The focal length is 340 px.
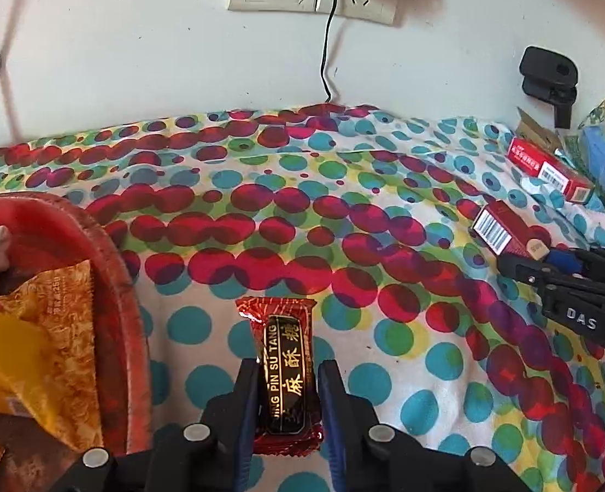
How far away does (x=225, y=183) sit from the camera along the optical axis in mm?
255

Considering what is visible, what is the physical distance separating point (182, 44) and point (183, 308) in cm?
25.9

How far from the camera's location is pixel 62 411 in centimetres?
10.9

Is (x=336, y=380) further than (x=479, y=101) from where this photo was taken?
No

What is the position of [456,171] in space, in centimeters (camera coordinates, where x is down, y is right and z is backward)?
(-7.9, 15.8, -31.5)

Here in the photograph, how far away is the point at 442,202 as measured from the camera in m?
0.274

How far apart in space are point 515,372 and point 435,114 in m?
0.337

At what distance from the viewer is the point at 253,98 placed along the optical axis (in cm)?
33.7

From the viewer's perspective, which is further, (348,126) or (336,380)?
(348,126)

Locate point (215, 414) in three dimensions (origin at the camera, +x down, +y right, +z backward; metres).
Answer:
(0.044, -0.023, -0.079)

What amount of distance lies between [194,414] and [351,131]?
0.947 ft

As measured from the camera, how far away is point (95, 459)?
0.054m

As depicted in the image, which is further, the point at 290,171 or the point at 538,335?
the point at 290,171

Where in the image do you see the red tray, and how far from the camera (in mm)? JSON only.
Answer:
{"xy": [112, 251], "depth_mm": 154}

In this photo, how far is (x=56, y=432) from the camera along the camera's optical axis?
0.102m

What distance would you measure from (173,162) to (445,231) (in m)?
0.229

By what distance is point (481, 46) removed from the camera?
31.9cm

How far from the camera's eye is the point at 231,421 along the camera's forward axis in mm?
75
